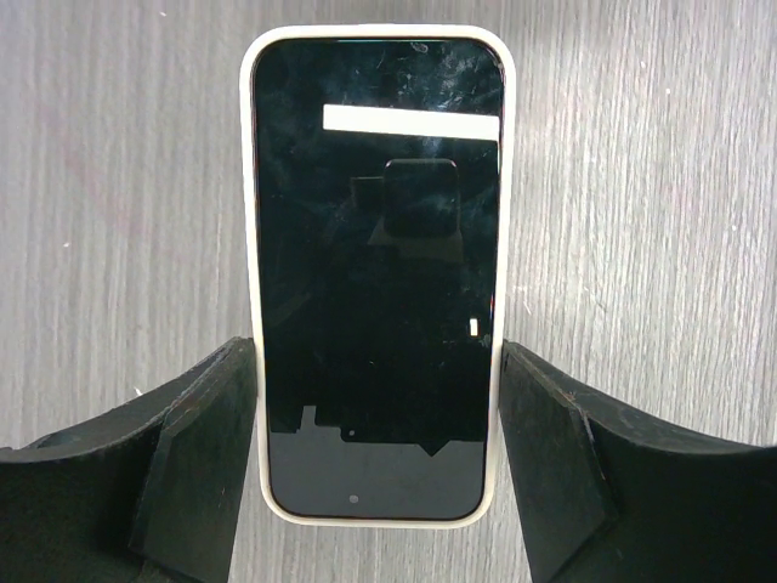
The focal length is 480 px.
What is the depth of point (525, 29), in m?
0.25
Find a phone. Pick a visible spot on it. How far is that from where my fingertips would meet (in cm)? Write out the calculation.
Where the fingertips would meet: pixel (378, 352), depth ≈ 14.9 cm
Phone: pixel (378, 279), depth ≈ 13.6 cm
Ahead = object depth - fingertip depth = 13.6 - 14.9 = -1.3 cm
Right of the fingertips ≈ 0.0 cm
Down from the fingertips ≈ -2.2 cm
Total distance = sqrt(ahead^2 + right^2 + down^2) = sqrt((-1.3)^2 + 0.0^2 + (-2.2)^2) = 2.6 cm
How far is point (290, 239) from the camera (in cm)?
13.5
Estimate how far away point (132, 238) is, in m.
0.29
